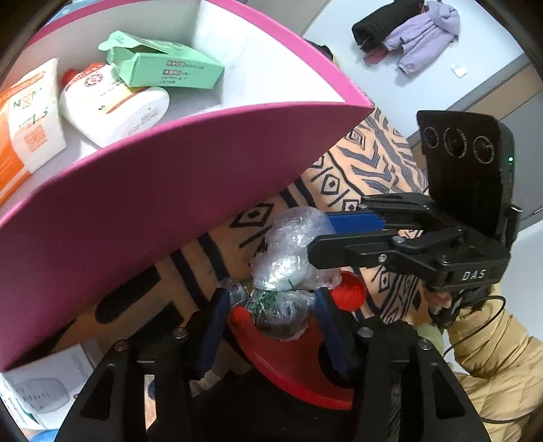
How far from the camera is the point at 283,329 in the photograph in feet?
0.440

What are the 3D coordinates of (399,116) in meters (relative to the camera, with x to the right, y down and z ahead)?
(0.860, -0.833, 1.037)

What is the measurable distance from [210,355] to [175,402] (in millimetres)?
31

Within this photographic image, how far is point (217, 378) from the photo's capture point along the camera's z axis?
0.138 meters

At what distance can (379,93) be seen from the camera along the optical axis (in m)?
1.040

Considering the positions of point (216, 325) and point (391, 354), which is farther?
point (216, 325)

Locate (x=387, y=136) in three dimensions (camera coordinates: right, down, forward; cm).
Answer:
(31.2, -28.0, 45.5)

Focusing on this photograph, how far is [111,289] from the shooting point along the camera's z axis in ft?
0.389

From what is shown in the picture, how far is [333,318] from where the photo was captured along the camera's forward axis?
85mm

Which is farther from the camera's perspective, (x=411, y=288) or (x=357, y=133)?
(x=357, y=133)

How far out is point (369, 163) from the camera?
1.124ft

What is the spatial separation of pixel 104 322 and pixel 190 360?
115 mm

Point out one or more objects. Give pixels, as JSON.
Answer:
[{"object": "crumpled clear plastic bag", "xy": [288, 252]}, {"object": "pink box", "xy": [143, 211]}, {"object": "white bottle", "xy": [112, 105]}, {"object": "green carton", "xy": [166, 65]}, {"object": "red pompom", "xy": [351, 294]}, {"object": "white appliance box", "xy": [37, 391]}]

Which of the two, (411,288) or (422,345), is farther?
(411,288)

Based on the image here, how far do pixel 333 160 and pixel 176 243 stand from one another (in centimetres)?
24.9

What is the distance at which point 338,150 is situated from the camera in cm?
30.9

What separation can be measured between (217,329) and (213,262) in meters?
0.095

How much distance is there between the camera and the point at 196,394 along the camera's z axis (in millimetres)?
121
